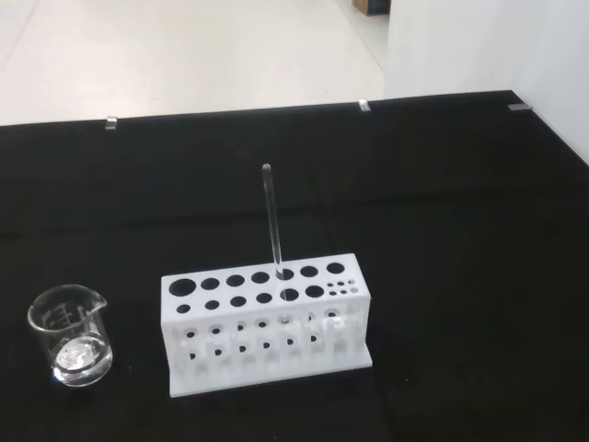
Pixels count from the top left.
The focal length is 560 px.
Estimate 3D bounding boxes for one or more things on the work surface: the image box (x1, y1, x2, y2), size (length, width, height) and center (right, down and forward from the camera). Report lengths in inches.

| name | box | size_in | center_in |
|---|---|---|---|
| white test tube rack | [161, 254, 372, 397] | [8.9, 3.8, 3.5] | [-1.2, 4.6, 25.4] |

